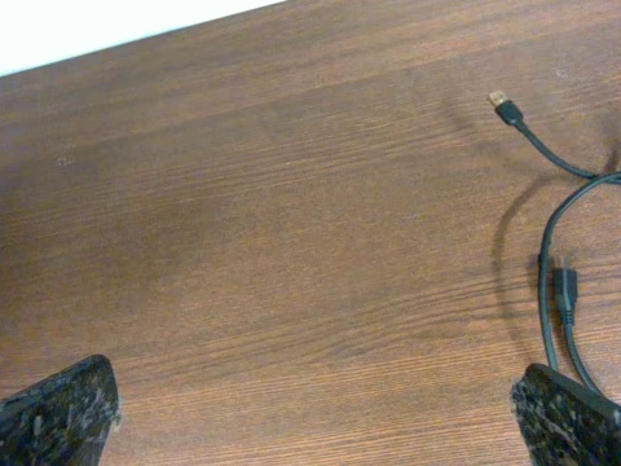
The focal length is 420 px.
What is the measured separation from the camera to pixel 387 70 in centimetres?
43.8

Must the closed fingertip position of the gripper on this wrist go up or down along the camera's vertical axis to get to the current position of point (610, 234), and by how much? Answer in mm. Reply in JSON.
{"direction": "up", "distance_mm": 32}

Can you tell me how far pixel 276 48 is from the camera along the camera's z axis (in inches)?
18.96

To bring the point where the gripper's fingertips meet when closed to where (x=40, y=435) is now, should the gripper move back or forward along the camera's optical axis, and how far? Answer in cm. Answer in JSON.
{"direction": "back", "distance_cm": 2.5}

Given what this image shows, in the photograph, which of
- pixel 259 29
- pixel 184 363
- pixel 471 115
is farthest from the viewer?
pixel 259 29

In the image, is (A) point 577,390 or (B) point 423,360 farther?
(B) point 423,360

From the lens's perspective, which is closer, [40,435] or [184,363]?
[40,435]

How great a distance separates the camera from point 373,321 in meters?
0.341

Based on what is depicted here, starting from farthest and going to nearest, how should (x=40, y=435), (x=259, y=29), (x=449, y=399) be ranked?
(x=259, y=29) → (x=449, y=399) → (x=40, y=435)

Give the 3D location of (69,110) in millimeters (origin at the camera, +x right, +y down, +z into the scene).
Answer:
(-288, -146, 510)

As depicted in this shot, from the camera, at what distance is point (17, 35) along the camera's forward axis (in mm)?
515

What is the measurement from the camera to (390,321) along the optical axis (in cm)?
33.9

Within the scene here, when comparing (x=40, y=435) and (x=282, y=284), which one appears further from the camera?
(x=282, y=284)

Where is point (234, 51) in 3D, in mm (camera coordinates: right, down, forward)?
(-88, -213, 494)

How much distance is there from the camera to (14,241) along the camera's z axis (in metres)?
0.449

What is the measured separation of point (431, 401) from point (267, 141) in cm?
28.6

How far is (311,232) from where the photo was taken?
1.259 ft

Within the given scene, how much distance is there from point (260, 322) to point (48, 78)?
43.8 cm

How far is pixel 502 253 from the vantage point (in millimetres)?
341

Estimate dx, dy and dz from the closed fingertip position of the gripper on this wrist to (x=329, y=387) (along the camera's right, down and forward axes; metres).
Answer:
(0.012, 0.087, 0.234)

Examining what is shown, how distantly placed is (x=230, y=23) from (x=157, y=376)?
40.7cm

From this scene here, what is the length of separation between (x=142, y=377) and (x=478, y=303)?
0.287 m

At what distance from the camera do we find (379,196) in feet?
1.259

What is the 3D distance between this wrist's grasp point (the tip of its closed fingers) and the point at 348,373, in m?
0.248

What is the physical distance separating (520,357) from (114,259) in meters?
0.371

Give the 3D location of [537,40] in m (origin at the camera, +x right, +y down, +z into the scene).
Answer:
(0.230, -0.195, 0.414)

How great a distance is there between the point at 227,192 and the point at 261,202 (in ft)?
0.130
